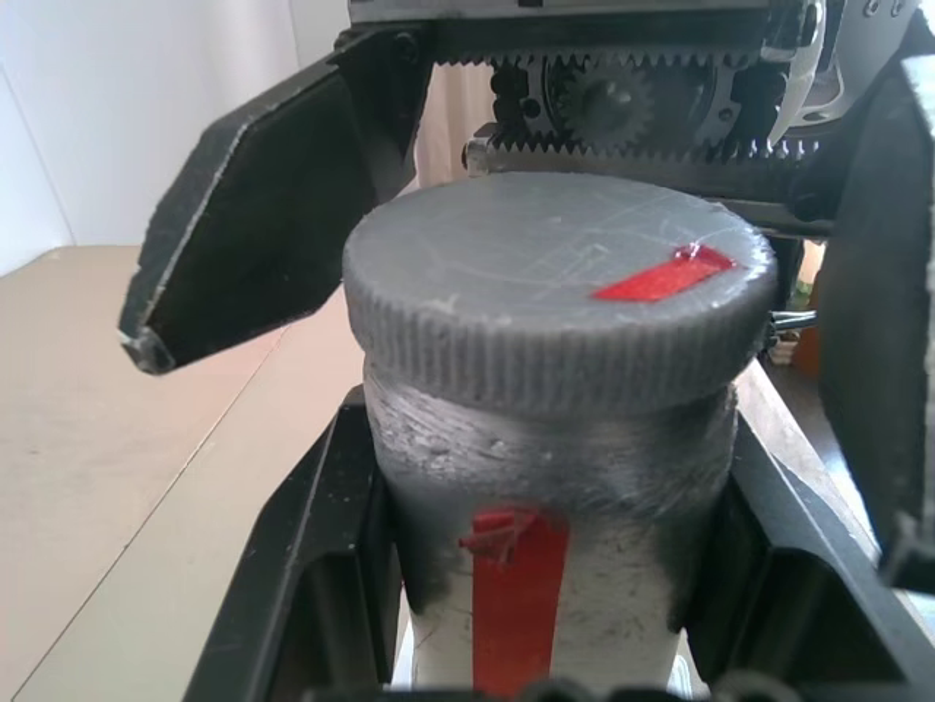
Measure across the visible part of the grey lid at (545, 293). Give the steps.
Physical size ≈ 4.2 cm
Opposite edges: (346, 293), (773, 293)
Size in pixels = 773 − 346 = 427 px
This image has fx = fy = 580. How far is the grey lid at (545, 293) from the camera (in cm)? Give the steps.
Depth = focal length × physical size / size in pixels = 580 × 4.2 / 427 = 5.7 cm
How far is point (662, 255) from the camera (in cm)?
5.9
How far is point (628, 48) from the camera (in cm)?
8.9
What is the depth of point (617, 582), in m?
0.063
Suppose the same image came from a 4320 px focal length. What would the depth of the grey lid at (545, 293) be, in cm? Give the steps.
Depth = focal length × physical size / size in pixels = 4320 × 4.2 / 427 = 42.5 cm
